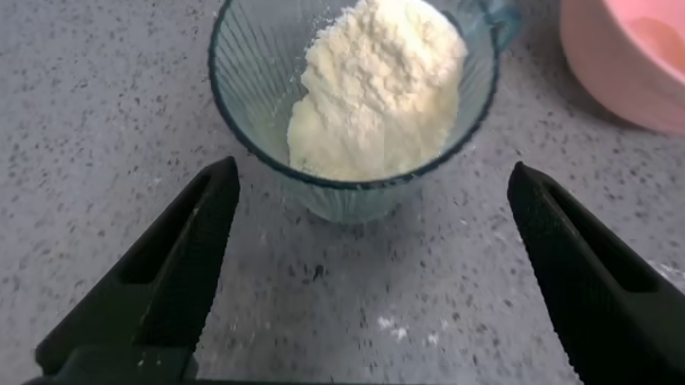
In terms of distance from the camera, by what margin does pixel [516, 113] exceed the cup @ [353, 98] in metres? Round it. 0.09 m
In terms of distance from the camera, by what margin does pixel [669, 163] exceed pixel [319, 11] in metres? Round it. 0.08 m
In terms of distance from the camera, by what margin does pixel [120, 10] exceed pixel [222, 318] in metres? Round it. 0.04 m
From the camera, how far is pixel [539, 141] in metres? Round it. 0.21 m
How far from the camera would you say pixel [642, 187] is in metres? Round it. 0.20 m
